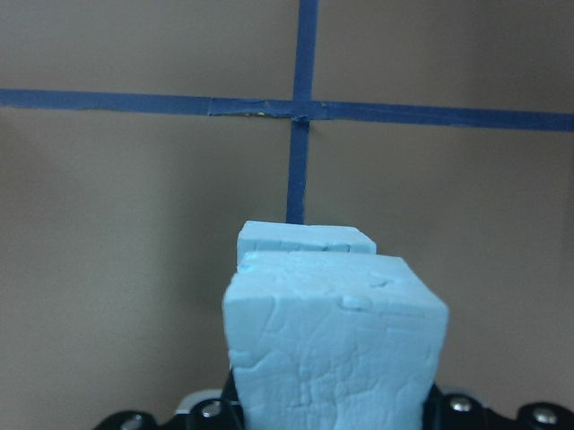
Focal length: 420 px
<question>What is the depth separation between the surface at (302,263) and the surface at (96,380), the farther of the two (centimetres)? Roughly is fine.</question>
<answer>The surface at (96,380) is farther from the camera than the surface at (302,263) by 10 cm.</answer>
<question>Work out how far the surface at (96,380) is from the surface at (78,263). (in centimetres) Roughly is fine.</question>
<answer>Between the surface at (96,380) and the surface at (78,263), the distance is 7 cm.</answer>
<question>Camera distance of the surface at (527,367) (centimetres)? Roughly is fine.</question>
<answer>Relative to the camera, the surface at (527,367) sits at a depth of 24 cm.</answer>
